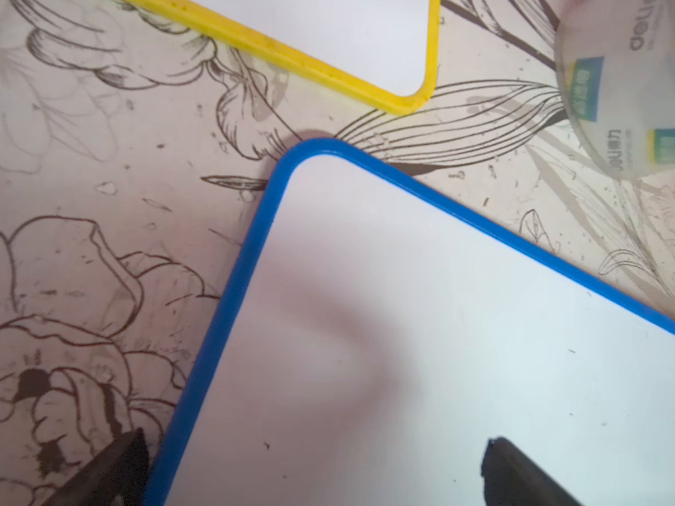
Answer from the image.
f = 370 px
Which gripper-frame move puts the fingers right at the whiteboard @ <406, 337>? Use m. Number only. Use signs: + is right and up and forward. +0.031, +0.003, +0.040
